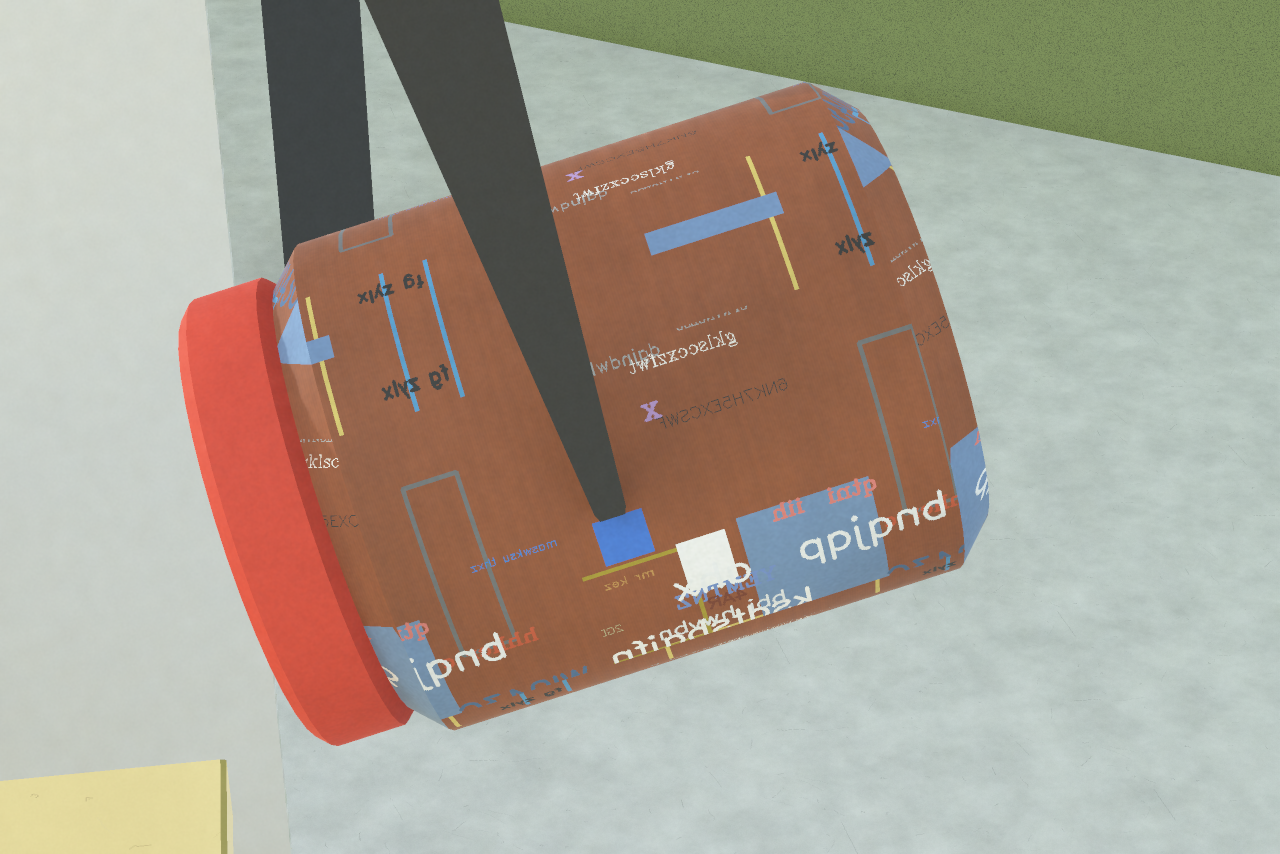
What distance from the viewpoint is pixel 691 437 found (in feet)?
1.118

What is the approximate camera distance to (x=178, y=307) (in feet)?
3.416

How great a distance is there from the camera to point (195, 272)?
103.4 cm

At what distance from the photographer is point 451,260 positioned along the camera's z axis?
351mm

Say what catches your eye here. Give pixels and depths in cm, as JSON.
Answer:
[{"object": "jar", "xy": [714, 407], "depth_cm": 34.0}]

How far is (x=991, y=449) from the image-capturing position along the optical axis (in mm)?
2792

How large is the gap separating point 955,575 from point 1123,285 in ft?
2.447

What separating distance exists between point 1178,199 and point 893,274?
3146 mm

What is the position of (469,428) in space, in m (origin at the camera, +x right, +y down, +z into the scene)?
(-0.024, 0.000, 0.340)

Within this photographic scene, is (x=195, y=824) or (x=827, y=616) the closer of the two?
(x=195, y=824)

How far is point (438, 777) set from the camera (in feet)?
7.454

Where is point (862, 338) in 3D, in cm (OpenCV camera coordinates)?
(3.1, -1.2, 34.0)

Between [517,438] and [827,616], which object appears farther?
[827,616]

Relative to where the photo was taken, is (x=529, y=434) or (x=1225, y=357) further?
(x=1225, y=357)

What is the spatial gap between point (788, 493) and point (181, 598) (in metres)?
0.806

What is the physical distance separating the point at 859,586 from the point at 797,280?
0.168ft

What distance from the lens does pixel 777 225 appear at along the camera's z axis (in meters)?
0.344

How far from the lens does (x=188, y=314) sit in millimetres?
365
